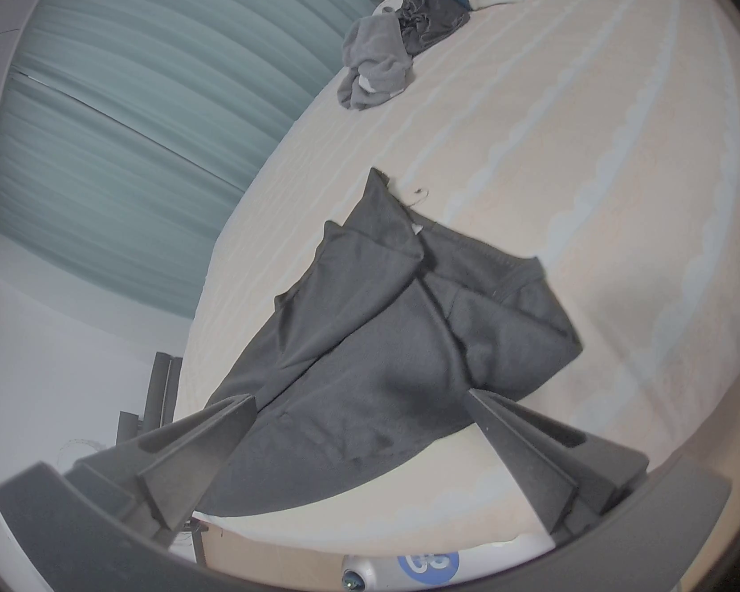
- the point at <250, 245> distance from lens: 0.532 m
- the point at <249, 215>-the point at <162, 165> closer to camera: the point at <249, 215>
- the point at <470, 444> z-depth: 0.105 m
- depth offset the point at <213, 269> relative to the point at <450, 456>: 0.793 m
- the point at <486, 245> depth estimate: 0.136 m
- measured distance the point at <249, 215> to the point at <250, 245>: 0.254 m
